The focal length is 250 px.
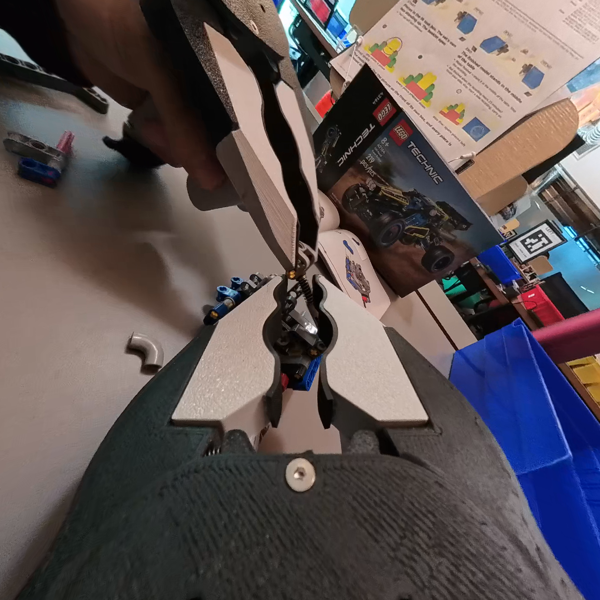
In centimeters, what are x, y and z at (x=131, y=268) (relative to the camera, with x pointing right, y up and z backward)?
(-9.6, 1.8, -14.4)

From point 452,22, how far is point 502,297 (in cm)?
135.6

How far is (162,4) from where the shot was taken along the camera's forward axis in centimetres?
8.8

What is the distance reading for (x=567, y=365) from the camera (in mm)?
1272

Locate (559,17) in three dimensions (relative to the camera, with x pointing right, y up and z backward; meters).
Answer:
(0.368, 0.399, -0.356)

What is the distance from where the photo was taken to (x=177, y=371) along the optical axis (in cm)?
7.6

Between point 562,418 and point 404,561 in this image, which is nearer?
point 404,561

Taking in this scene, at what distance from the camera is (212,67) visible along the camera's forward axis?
3.82 inches

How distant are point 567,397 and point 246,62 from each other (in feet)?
1.760

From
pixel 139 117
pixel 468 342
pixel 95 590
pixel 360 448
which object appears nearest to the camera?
pixel 95 590

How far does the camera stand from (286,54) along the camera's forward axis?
14.1 cm

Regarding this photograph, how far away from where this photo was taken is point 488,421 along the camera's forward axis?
0.228m

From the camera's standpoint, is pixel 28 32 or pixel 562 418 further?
pixel 562 418

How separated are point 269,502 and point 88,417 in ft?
0.325

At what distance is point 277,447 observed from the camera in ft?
0.485

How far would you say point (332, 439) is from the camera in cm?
17.6

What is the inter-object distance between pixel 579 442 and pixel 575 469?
0.140ft
